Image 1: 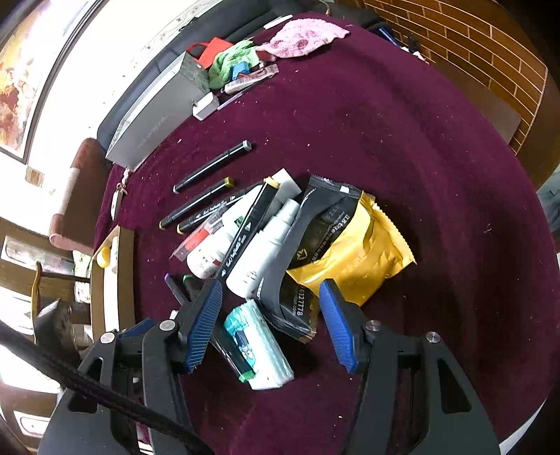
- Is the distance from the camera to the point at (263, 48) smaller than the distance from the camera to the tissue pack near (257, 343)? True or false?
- false
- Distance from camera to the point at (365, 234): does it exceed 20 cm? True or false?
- false
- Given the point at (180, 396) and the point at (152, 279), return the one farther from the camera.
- The point at (152, 279) sits farther back.
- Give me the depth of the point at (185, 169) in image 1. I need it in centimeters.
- 33 cm, roughly.
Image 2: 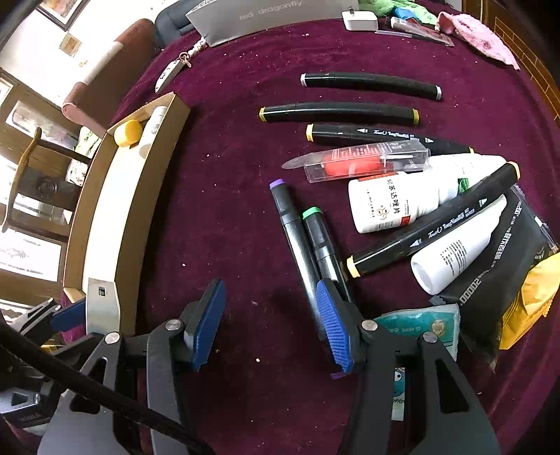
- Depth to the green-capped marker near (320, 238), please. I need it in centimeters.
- Approximately 13 cm.
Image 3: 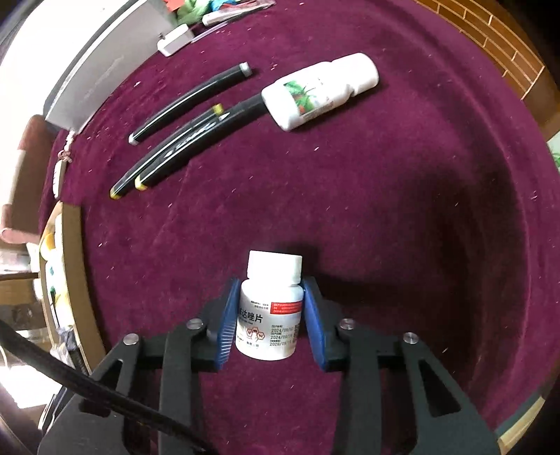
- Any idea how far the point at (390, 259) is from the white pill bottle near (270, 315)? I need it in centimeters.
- 8 cm
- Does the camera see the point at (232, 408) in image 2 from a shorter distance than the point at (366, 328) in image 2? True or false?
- false
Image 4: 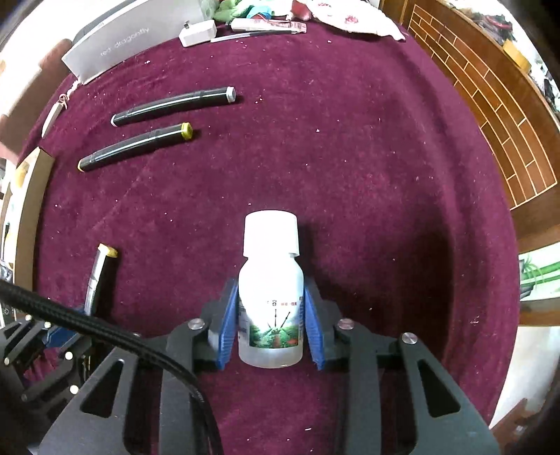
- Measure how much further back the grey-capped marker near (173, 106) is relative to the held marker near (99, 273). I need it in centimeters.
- 3 cm, approximately.
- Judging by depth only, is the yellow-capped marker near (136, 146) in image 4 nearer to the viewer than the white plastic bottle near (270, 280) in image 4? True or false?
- false
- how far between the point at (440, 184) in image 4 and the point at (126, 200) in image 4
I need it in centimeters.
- About 25 cm apart.
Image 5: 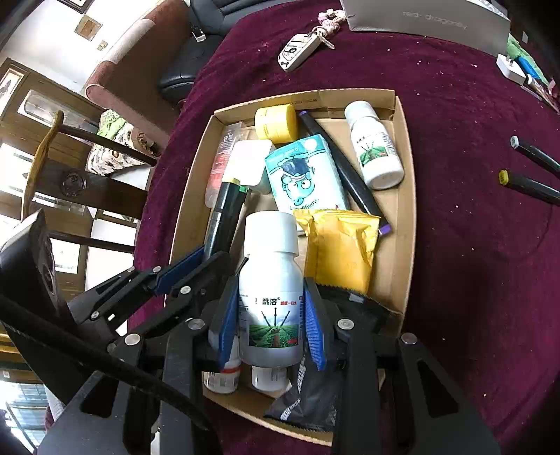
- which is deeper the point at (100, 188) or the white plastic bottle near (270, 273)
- That's the point at (100, 188).
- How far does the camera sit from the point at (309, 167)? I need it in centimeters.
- Somewhere near 16 cm.
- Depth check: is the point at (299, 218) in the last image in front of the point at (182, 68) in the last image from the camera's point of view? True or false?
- true
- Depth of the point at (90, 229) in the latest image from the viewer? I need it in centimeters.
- I'd say 209 cm.
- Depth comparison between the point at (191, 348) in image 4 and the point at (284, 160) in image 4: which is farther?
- The point at (284, 160) in image 4 is deeper.
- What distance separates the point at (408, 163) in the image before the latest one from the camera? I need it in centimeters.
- Estimated at 13 cm.
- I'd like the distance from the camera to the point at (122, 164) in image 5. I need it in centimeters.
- 154 cm or so.
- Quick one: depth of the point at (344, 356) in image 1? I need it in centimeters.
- The depth is 7 cm.
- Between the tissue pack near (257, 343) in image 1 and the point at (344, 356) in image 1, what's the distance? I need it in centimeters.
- I get 10 cm.
